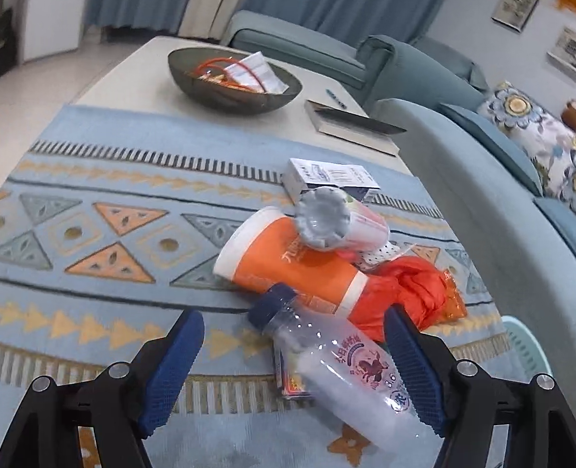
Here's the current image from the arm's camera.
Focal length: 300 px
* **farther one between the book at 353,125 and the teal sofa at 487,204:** the teal sofa
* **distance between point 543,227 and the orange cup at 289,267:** 995 mm
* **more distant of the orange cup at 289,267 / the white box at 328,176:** the white box
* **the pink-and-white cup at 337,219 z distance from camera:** 216 mm
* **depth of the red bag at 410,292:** 268 mm
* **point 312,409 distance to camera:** 208 mm
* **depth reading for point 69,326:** 179 mm
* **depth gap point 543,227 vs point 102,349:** 549 mm
